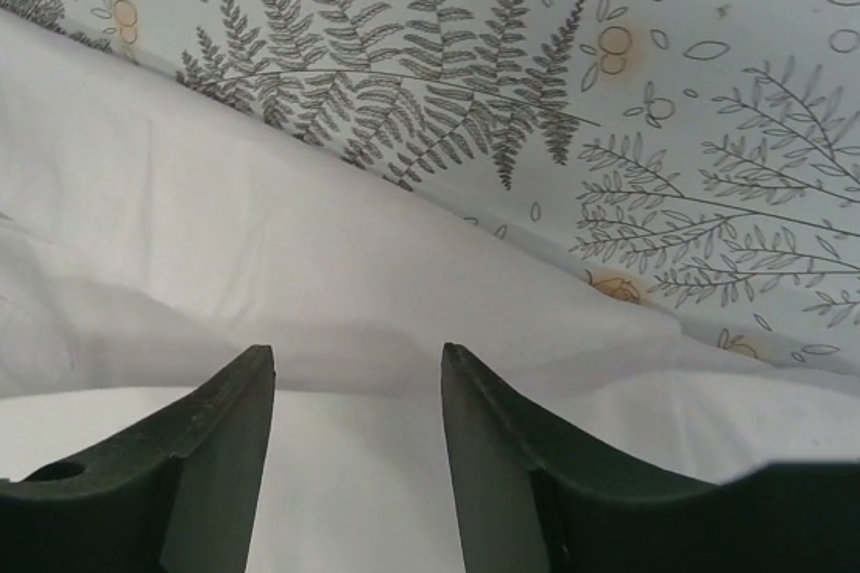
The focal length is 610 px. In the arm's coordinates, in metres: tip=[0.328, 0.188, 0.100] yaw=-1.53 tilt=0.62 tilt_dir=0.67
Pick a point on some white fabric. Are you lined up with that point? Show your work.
White fabric: pixel (78, 224)
Going straight down, the gripper lands at: (442, 259)
Error right in the image ≈ -0.179 m
Error up in the image ≈ -0.011 m, after correcting for the viewing angle (in raw pixels, the point is above the landing spot)
Image right, in the arm's axes = (cos(yaw), sin(yaw)) = (cos(-1.53), sin(-1.53)) = (0.041, -0.999)
Image up, in the arm's axes = (-sin(yaw), cos(yaw)) = (0.999, 0.041)
Move = error right * image right + error up * image up = -0.179 * (0.041, -0.999) + (-0.011) * (0.999, 0.041) = (-0.018, 0.178) m
New position = tip + move = (0.328, 0.188) + (-0.018, 0.178) = (0.310, 0.366) m
Length of the move = sqrt((-0.018)^2 + 0.178^2) = 0.179 m
Lined up (within 0.02 m)? 0.179 >= 0.02, so no
